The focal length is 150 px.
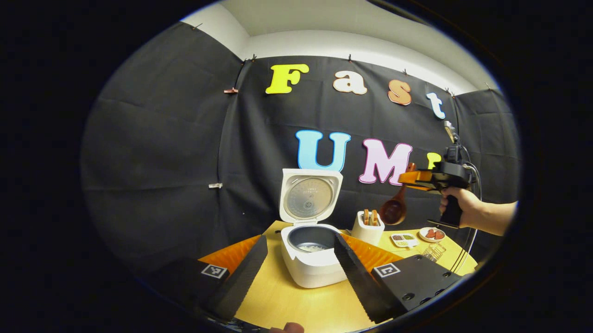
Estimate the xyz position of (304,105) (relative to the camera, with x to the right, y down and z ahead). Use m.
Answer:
(0.048, -0.456, 0.858)

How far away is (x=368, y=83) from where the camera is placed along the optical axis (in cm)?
77.4

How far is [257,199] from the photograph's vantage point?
3.088 ft

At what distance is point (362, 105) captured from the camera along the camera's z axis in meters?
0.800

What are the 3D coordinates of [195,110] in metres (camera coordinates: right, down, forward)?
(-0.567, -0.375, 0.627)

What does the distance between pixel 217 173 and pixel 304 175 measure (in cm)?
66.2

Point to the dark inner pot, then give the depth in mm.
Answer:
[311,238], 558 mm

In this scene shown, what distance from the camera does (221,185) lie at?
2.966 ft

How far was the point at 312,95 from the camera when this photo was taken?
84.6 centimetres

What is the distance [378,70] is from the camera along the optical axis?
74.2 centimetres

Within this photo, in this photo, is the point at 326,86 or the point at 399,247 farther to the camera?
the point at 326,86

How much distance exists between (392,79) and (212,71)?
125.2 cm

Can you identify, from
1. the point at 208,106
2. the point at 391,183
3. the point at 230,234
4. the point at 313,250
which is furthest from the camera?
the point at 230,234

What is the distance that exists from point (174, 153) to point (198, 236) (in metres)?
0.581

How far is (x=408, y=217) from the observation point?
2.508ft

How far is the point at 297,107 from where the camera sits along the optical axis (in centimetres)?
86.5

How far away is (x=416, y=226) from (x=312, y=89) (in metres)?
1.335

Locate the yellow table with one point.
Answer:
(296, 300)

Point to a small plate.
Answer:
[432,234]

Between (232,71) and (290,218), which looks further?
(232,71)
